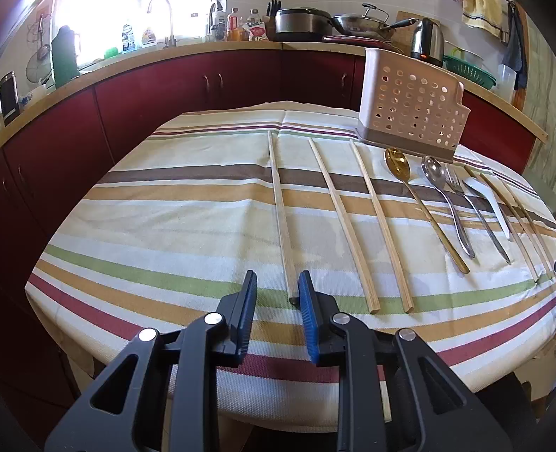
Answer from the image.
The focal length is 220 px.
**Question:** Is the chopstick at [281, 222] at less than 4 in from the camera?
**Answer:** No

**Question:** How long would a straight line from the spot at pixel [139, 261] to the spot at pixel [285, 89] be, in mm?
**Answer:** Roughly 1017 mm

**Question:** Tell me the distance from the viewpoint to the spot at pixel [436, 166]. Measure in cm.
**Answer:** Roughly 22.2 cm

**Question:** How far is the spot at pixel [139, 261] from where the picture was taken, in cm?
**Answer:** Roughly 14.0 cm

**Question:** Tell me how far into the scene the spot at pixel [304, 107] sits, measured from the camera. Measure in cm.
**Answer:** Roughly 47.5 cm

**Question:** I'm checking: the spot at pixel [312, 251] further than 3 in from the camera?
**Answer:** Yes

